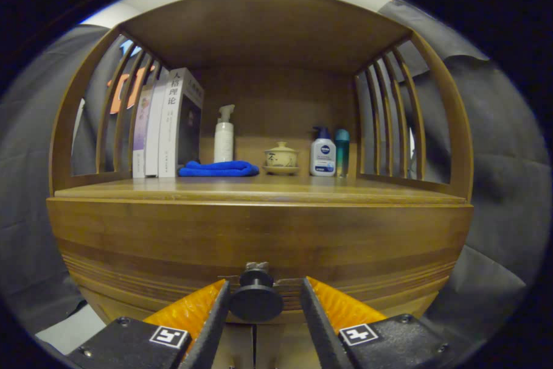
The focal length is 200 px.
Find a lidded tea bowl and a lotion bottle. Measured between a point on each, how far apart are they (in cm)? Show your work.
Lidded tea bowl: pixel (281, 158), depth ≈ 40.0 cm
Lotion bottle: pixel (322, 153), depth ≈ 43.8 cm
Gap across the image ≈ 10.3 cm
Depth gap = 43.8 − 40.0 = 3.8 cm
Straight-line distance = √(gap across the image² + depth gap²) = √(10.3² + 3.8²) = 11.0 cm
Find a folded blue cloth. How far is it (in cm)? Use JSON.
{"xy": [218, 168], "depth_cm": 34.2}
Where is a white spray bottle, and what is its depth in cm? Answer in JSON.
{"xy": [224, 136], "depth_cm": 41.8}
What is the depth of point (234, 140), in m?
0.465
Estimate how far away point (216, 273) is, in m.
0.143
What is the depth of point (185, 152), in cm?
37.6
